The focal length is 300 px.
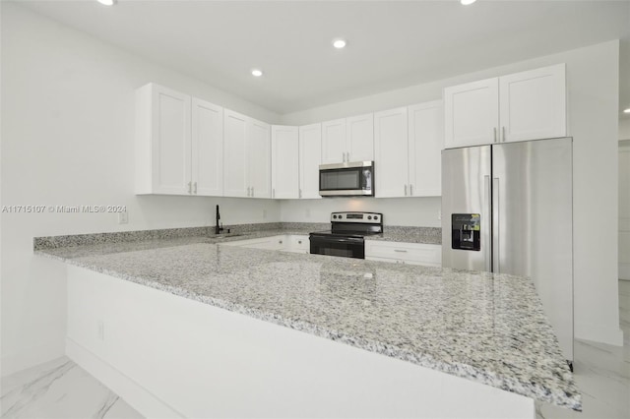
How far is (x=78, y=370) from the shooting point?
2191 millimetres

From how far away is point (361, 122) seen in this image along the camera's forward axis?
3.63 meters

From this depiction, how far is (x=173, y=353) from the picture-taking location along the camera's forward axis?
1.51m

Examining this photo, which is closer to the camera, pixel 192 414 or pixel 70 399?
pixel 192 414

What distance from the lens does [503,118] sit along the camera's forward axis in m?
2.59

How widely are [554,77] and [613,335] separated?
2302 mm

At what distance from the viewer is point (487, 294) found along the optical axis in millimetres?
972

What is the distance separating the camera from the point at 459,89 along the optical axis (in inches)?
109

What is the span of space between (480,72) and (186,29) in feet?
9.68

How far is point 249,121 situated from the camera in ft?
12.3

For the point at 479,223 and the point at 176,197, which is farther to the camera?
the point at 176,197

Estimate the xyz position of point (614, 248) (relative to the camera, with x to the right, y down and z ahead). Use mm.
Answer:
(2682, 348, 2686)

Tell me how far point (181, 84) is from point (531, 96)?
11.0ft

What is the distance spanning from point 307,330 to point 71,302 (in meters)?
2.56

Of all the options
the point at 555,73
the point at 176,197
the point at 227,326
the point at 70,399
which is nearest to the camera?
the point at 227,326

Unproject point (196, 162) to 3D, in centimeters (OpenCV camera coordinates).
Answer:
(-122, -48, 310)

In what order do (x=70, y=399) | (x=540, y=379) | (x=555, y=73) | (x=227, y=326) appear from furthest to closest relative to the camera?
(x=555, y=73)
(x=70, y=399)
(x=227, y=326)
(x=540, y=379)

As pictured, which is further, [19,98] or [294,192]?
[294,192]

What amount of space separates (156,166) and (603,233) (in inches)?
162

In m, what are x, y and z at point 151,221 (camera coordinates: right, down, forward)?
(-1.63, 0.12, 2.98)

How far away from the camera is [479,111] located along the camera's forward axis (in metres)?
2.68

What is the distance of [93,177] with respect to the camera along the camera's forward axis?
2.56 metres

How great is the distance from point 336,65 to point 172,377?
9.65 feet
